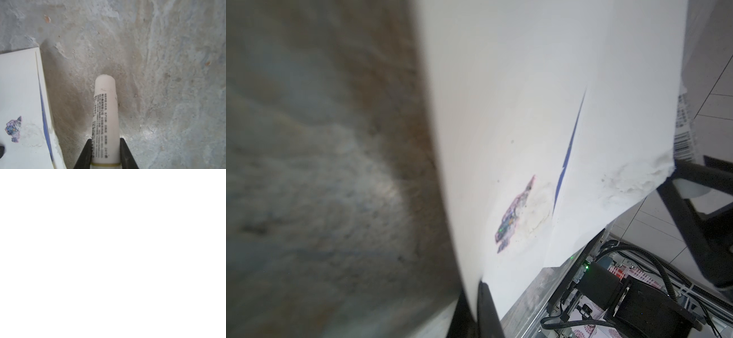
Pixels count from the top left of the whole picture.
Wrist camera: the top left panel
fingertips to the glue stick at (105, 108): 0.00 meters to the right; 0.03 meters up; 0.01 meters forward
